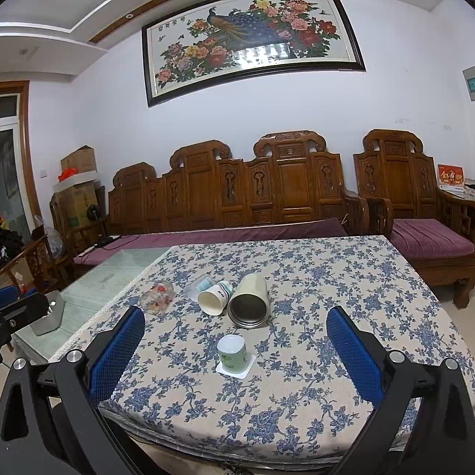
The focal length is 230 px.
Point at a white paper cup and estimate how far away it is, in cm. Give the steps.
Pixel: (214, 295)
Opposite edges: (210, 287), (223, 311)
Size in pixels = sqrt((223 - 210)^2 + (311 - 287)^2) = 27 px
Real size ≈ 6.7 cm
Depth = focal length * real size / size in pixels = 230 * 6.7 / 27 = 57.1 cm
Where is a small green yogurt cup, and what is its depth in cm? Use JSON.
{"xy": [232, 352], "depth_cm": 35.0}
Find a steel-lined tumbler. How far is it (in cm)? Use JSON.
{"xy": [250, 301], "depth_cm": 49.7}
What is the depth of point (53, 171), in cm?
178.6
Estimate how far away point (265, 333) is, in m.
0.46
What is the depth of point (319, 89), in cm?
126.1
